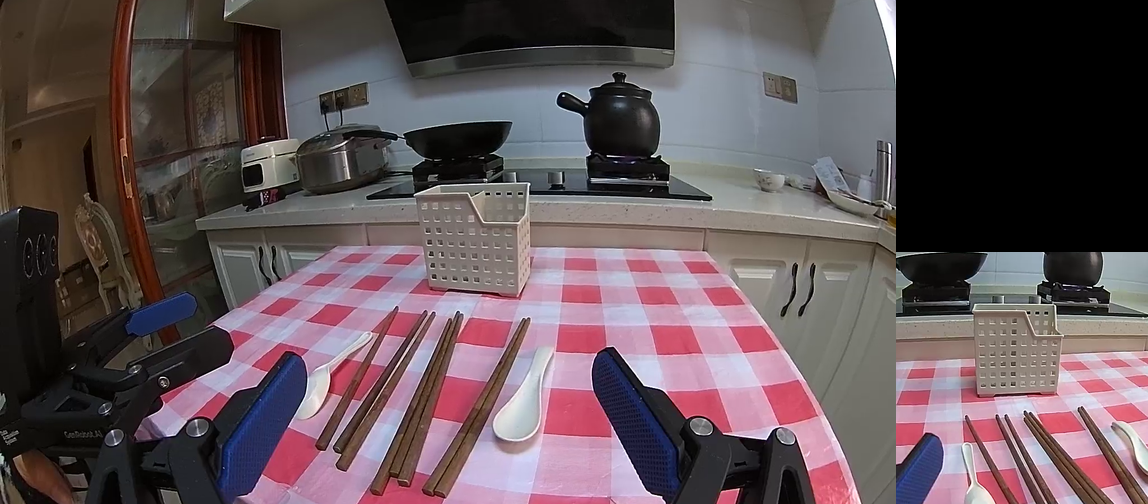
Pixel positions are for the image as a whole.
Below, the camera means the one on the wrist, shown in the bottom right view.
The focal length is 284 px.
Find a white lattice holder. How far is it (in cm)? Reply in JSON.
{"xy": [1016, 357], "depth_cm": 45.5}
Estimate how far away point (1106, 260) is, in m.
1.30
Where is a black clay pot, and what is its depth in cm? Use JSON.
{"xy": [1073, 259], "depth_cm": 88.0}
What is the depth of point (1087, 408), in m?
0.45
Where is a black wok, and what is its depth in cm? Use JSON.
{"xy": [942, 268], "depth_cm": 73.6}
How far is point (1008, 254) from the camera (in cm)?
115.1
